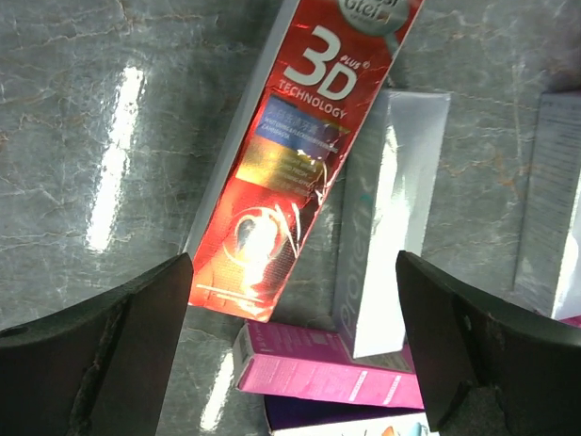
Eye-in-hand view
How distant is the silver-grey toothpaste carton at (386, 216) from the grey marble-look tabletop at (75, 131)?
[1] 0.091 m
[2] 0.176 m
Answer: [2] 0.176 m
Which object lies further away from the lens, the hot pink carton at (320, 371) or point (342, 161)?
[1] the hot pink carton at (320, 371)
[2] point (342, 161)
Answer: [1] the hot pink carton at (320, 371)
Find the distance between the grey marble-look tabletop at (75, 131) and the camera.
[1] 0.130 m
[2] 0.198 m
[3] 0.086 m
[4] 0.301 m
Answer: [2] 0.198 m
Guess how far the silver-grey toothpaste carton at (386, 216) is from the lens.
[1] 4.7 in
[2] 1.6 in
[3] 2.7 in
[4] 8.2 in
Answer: [4] 8.2 in
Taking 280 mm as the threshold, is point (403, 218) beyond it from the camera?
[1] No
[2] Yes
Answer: [1] No
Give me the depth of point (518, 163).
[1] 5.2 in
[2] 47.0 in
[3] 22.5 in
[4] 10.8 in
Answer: [4] 10.8 in
